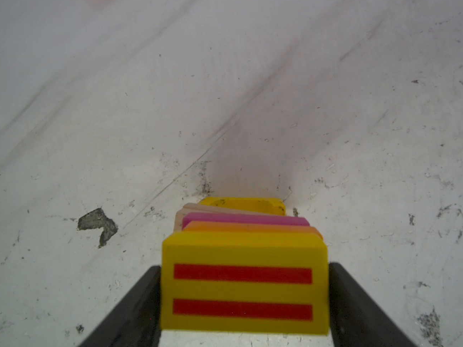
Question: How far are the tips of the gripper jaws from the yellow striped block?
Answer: about 1.4 cm

